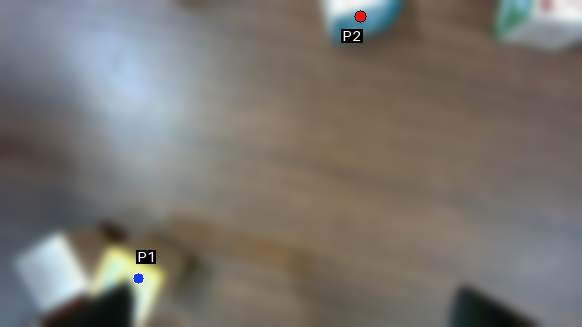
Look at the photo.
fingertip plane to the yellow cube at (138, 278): 5 cm
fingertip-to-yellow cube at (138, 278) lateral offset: left: 7 cm
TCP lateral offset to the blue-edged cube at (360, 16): right: 3 cm
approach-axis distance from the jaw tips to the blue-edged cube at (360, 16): 9 cm
